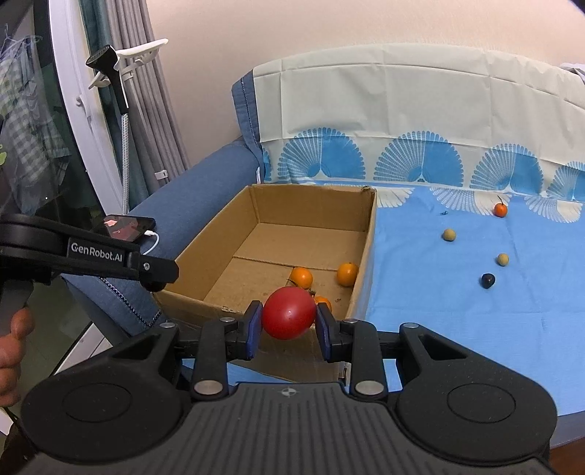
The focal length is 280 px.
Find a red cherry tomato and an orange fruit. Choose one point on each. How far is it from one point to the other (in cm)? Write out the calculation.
Red cherry tomato: at (289, 310), depth ≈ 13.0 cm
Orange fruit: at (348, 271), depth ≈ 43.6 cm
Offset across the image ≈ 9.5 cm
Depth offset = 43.6 - 13.0 = 30.6 cm
Total distance = √(offset across the image² + depth offset²) = √(9.5² + 30.6²) = 32.0 cm
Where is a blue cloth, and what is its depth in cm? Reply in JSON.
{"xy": [429, 281], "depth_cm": 45.3}
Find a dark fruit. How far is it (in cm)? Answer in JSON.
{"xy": [488, 279], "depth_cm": 39.8}
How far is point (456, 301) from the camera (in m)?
0.401
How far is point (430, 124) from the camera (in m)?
0.635
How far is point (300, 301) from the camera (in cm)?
13.4
